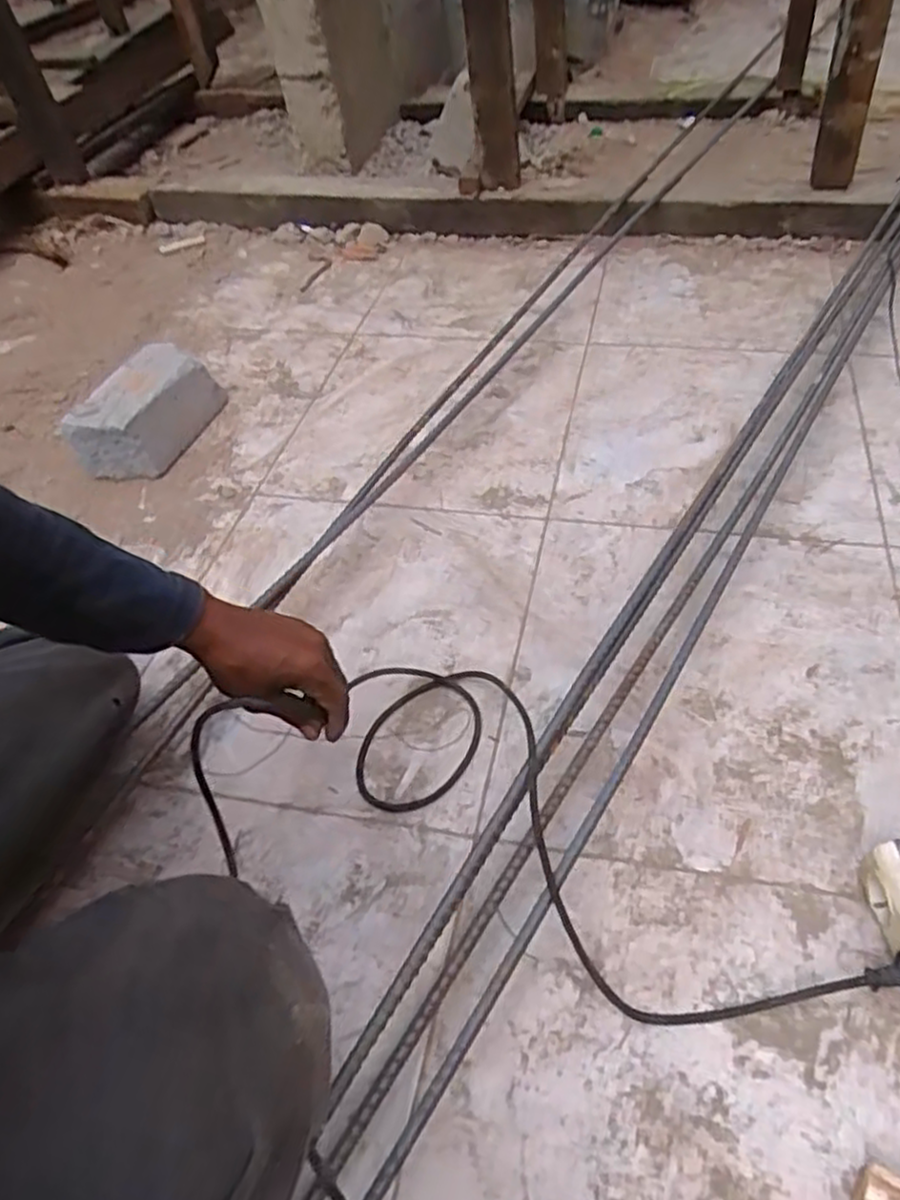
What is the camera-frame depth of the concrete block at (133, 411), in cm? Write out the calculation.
Edge pixels: (85, 470), (204, 364)
Physical size across the line of sight ≈ 22.9 cm
Size in pixels = √((204 - 85)² + (470 - 364)²) = 159 px
Focal length ≈ 750 px
Distance = focal length × physical size / size in pixels = 750 × 22.9 / 159 = 108.0 cm
